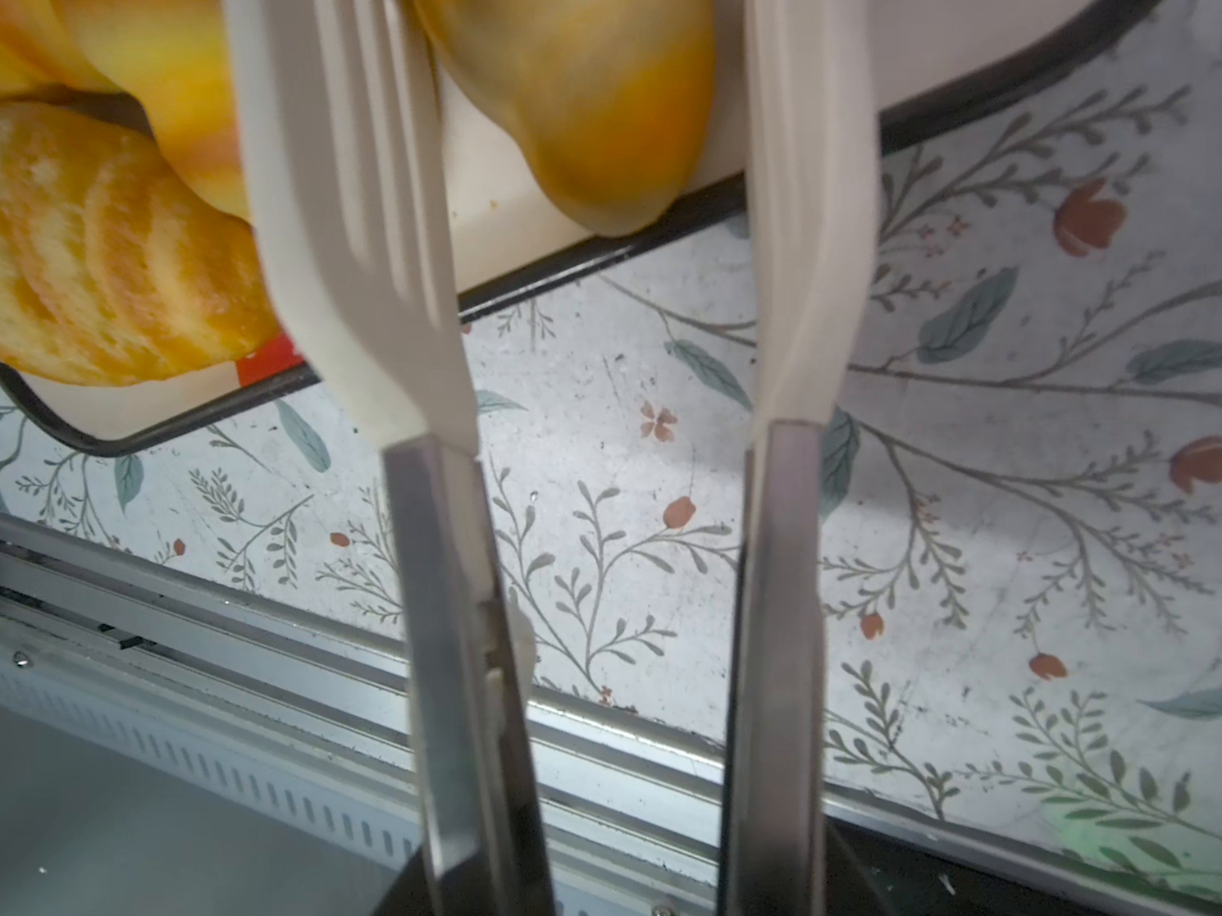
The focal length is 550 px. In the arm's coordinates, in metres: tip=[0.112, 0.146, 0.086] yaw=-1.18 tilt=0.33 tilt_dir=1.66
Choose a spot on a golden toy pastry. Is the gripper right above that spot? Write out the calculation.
Golden toy pastry: pixel (584, 111)
Spot straight below the gripper: (708, 567)
Gap right in the picture ≈ -0.018 m
Gap up in the picture ≈ 0.101 m
Picture right, in the arm's axes = (cos(yaw), sin(yaw)) = (cos(-1.18), sin(-1.18)) = (0.381, -0.925)
Picture up, in the arm's axes = (-sin(yaw), cos(yaw)) = (0.925, 0.381)
Move = gap right × picture right + gap up × picture up = -0.018 × (0.381, -0.925) + 0.101 × (0.925, 0.381) = (0.087, 0.055) m
Target = tip + move = (0.112, 0.146) + (0.087, 0.055) = (0.199, 0.201) m
Length of the move = √(0.087² + 0.055²) = 0.103 m
Lined up (within 0.02 m)? 0.103 ≥ 0.02, so no
